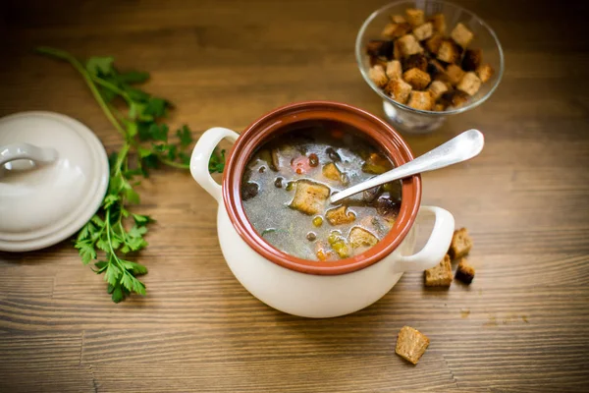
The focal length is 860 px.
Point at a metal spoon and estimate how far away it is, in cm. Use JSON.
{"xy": [424, 161], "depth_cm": 54.2}
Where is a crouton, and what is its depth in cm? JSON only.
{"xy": [309, 196], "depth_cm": 55.6}
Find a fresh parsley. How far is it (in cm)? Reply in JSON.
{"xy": [127, 169], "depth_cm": 64.5}
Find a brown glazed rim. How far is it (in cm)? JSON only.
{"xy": [319, 113], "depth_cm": 57.2}
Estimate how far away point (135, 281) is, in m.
0.59
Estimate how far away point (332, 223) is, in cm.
55.3
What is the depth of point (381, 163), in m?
0.57
